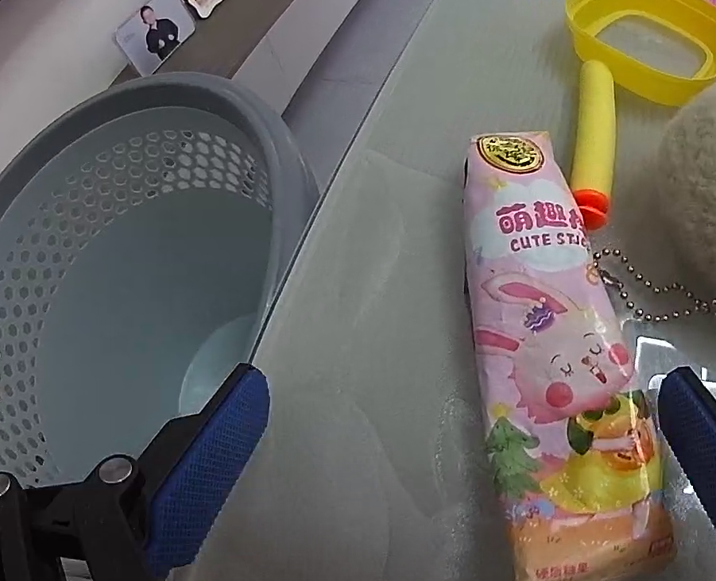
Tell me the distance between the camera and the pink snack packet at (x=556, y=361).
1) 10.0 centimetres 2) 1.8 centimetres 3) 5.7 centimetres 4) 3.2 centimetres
1) 10.0 centimetres
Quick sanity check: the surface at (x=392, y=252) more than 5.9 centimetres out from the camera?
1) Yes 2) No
1) Yes
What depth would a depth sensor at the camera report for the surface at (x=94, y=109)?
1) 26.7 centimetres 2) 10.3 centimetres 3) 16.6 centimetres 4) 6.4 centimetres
1) 26.7 centimetres
